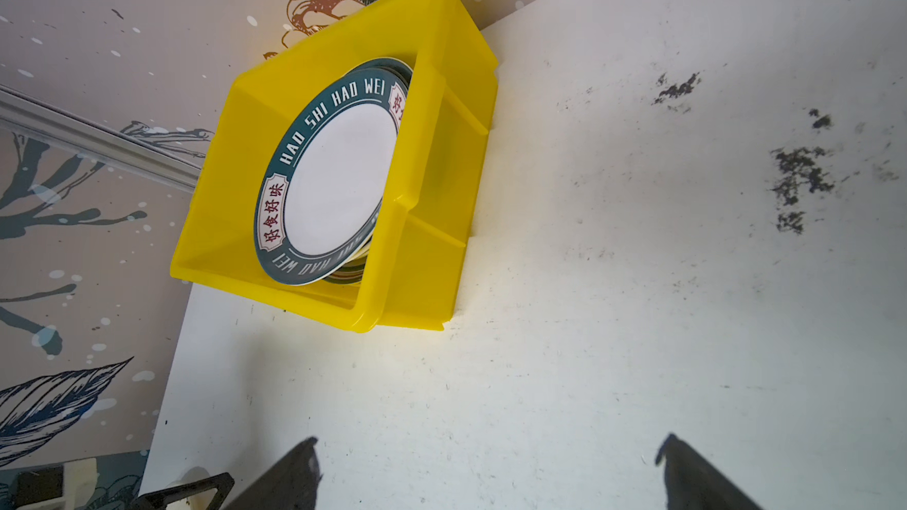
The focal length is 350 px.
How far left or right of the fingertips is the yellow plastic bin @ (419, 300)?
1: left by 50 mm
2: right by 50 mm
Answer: 1
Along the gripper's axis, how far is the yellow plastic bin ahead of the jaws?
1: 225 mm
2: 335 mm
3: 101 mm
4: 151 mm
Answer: 4
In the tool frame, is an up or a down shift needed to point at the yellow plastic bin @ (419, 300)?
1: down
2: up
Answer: 1
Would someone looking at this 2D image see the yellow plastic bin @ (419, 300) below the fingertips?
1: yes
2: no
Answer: 2
